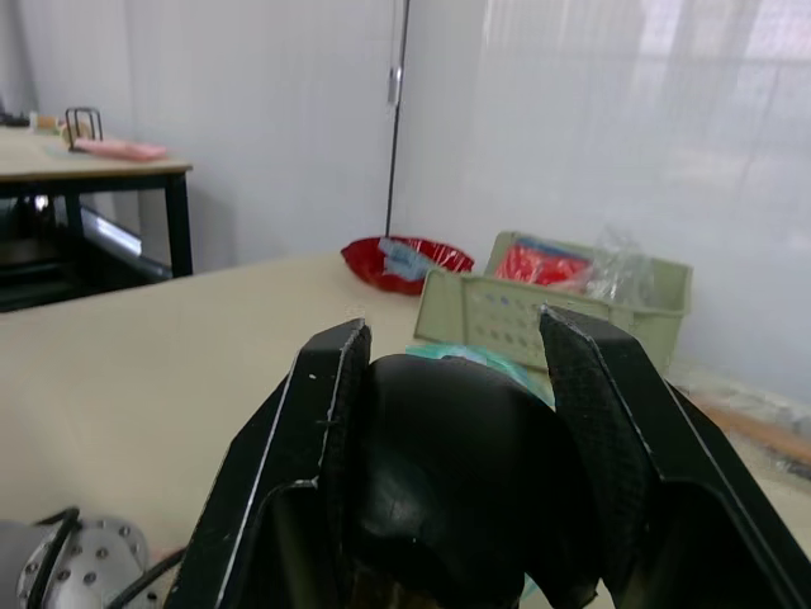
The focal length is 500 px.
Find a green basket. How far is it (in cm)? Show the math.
Pixel: (465, 310)
Edge pixels: (426, 281), (678, 329)
Apparent size = √((678 − 426)² + (329 − 281)²) = 257 px
Actual size ≈ 28.3 cm
Distance = focal length × actual size / apparent size = 500 × 28.3 / 257 = 55.1 cm
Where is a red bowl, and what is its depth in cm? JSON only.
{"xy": [361, 254], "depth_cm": 87.8}
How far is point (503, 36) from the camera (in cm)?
85.7
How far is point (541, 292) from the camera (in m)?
0.553
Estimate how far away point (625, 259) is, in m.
0.645
